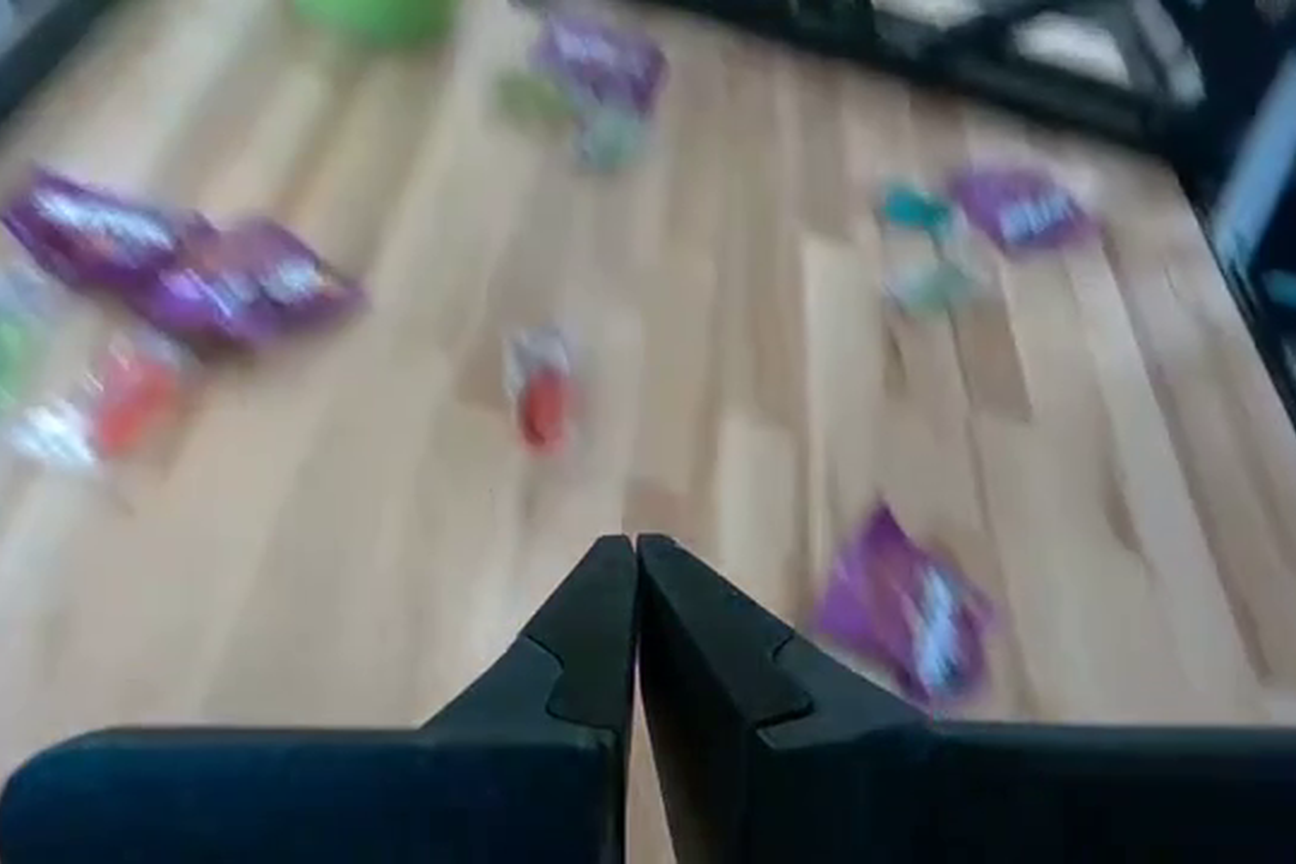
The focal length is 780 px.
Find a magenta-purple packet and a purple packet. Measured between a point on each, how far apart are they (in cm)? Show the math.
Magenta-purple packet: at (1021, 205), depth ≈ 50.3 cm
Purple packet: at (903, 610), depth ≈ 32.8 cm
Offset across the image ≈ 27.2 cm
Depth offset = 50.3 − 32.8 = 17.5 cm
Total distance = √(offset across the image² + depth offset²) = √(27.2² + 17.5²) = 32.3 cm
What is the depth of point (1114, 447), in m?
0.418
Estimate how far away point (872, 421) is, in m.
0.390
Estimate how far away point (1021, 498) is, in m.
0.385
